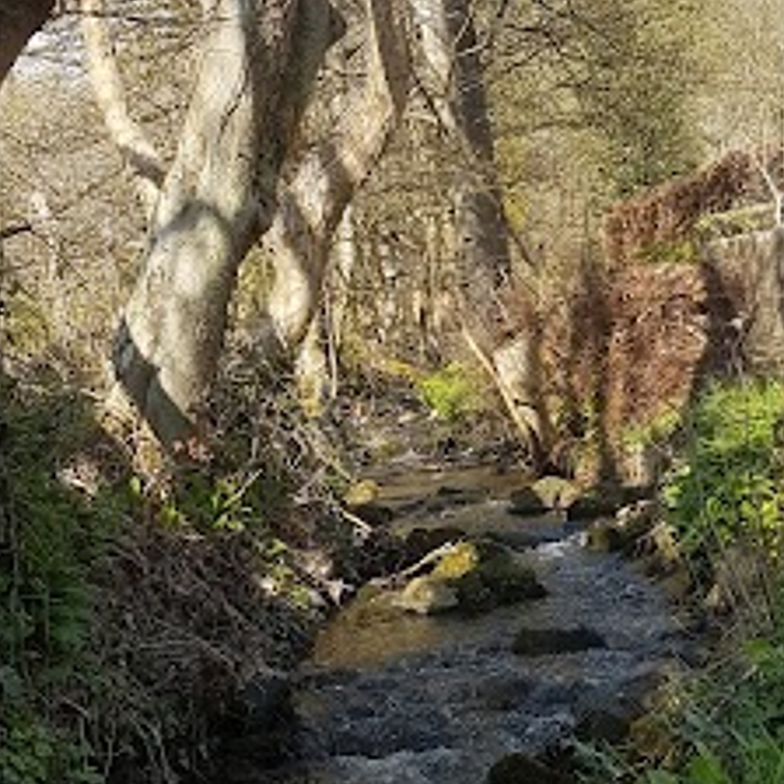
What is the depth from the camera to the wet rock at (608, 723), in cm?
583.0
